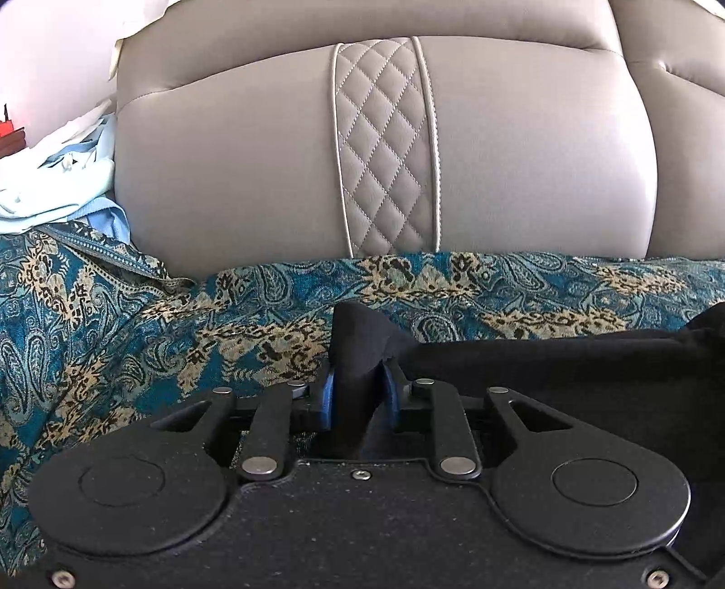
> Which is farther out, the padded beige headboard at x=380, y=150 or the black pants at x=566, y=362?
Looks like the padded beige headboard.
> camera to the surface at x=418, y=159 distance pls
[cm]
Approximately 28.0 centimetres.
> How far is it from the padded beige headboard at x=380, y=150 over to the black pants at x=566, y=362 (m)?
0.226 metres or so.
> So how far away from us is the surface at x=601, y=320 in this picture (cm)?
The surface at x=601, y=320 sits about 20.3 centimetres away.
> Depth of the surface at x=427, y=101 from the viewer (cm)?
Close to 26.4 centimetres.
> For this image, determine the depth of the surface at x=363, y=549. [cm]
Looks like 4.0 centimetres.
